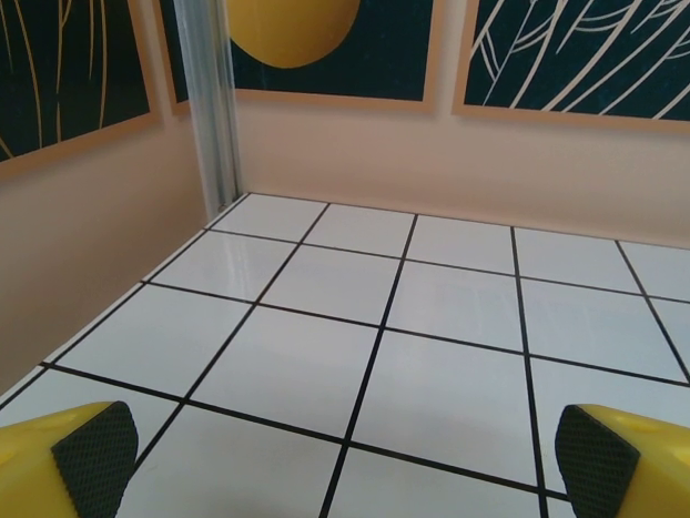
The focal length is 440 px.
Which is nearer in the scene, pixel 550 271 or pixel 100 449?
pixel 100 449

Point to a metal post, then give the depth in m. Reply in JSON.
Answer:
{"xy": [209, 95], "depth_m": 0.487}

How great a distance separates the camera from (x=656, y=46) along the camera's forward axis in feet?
1.267

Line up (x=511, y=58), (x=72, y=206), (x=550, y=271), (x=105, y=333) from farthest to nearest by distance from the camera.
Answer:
(x=511, y=58) > (x=550, y=271) > (x=72, y=206) > (x=105, y=333)

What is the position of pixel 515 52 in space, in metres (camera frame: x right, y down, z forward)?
(0.161, -0.195, 0.417)

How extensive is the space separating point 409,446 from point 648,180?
0.380 m

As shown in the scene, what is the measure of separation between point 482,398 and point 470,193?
0.282 meters

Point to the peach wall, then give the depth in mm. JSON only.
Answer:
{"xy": [430, 162], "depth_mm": 485}

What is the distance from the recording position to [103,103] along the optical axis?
0.368m

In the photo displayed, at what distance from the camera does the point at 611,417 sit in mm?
81

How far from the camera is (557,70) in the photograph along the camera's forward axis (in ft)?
1.358

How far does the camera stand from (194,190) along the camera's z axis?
50.9 cm

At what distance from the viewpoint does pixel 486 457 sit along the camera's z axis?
228mm

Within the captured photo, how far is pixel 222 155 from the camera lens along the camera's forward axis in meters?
0.525

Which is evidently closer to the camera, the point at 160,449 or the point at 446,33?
the point at 160,449

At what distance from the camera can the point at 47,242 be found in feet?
1.050

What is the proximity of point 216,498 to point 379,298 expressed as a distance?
0.614ft

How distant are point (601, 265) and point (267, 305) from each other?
29.9cm

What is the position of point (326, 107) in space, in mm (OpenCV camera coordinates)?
(-20, -168, 487)
